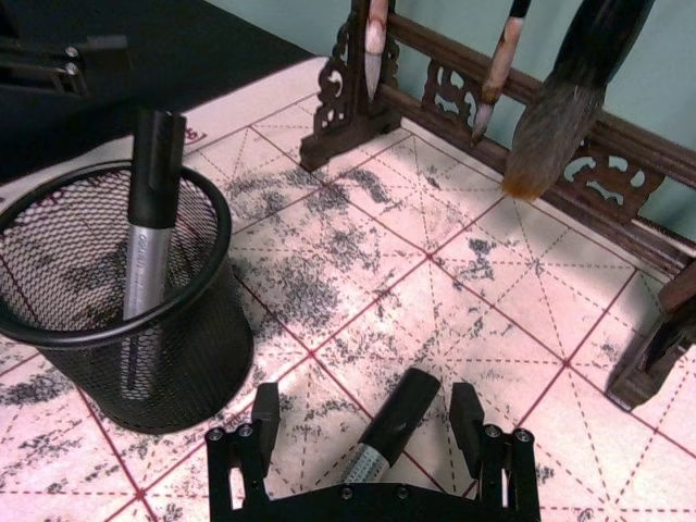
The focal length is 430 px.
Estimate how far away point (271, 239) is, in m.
0.281
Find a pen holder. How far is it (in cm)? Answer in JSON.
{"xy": [63, 234], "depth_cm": 20.8}
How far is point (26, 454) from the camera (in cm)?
19.5
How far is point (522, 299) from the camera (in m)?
0.260
